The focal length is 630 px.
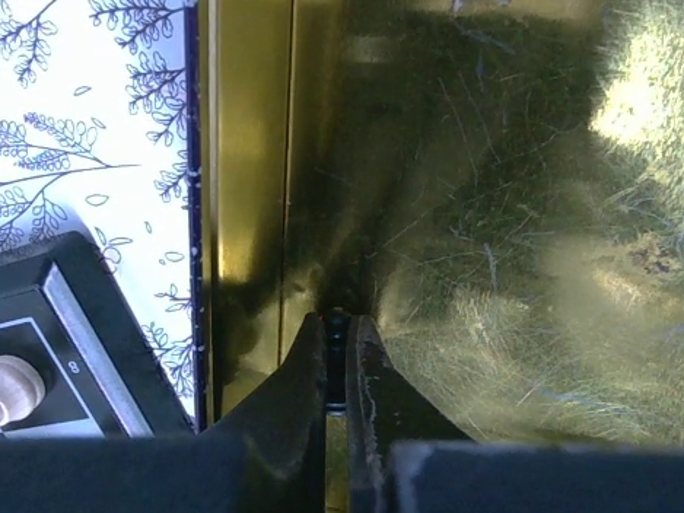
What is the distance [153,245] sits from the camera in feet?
0.525

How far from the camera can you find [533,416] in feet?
0.509

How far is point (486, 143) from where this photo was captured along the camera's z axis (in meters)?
0.128

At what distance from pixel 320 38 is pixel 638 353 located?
98 millimetres

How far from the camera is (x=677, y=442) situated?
15.0 centimetres

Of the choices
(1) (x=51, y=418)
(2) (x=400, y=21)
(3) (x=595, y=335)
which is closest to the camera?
(2) (x=400, y=21)

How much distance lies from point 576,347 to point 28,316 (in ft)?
0.437

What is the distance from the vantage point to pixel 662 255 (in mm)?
131

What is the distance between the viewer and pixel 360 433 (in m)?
0.081

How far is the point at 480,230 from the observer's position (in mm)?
137

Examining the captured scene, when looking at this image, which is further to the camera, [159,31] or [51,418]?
[51,418]

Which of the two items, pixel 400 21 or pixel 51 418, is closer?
pixel 400 21

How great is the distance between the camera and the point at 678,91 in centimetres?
11.6

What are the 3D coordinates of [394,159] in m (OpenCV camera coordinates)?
(0.011, -0.021, 0.134)

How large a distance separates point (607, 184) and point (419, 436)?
7.5 cm

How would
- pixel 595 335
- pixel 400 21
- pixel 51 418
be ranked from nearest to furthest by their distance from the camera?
pixel 400 21 → pixel 595 335 → pixel 51 418

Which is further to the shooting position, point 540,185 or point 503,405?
point 503,405

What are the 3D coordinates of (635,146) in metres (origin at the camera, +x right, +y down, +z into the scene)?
(0.057, -0.021, 0.122)

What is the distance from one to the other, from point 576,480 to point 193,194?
0.430 feet

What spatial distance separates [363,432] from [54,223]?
0.118 m

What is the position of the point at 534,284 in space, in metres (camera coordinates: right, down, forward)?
(0.043, 0.006, 0.140)

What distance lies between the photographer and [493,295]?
0.143 m
